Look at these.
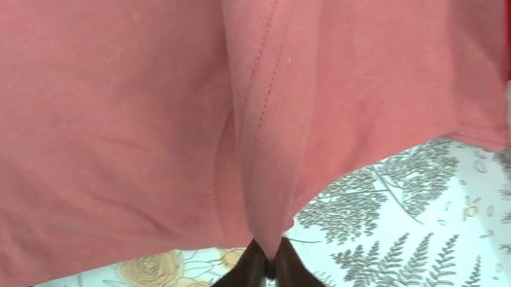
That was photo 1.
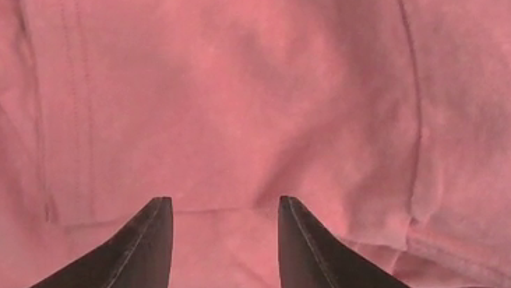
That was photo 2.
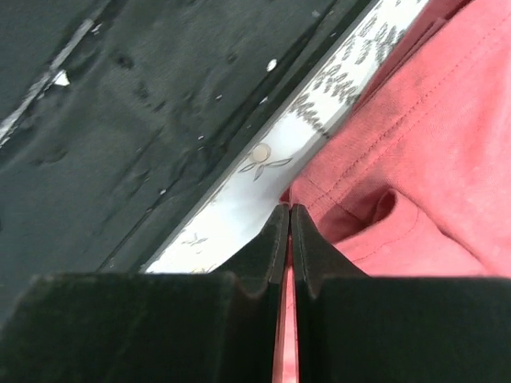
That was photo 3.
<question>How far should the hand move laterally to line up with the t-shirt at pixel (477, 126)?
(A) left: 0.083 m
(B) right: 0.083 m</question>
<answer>(B)</answer>
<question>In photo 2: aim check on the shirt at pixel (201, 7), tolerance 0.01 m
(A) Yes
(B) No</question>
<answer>(B)</answer>
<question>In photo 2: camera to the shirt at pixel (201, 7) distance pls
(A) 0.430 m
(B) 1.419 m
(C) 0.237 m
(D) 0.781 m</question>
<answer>(C)</answer>
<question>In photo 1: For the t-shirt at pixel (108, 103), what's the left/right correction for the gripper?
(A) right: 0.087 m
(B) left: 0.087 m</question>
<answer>(B)</answer>
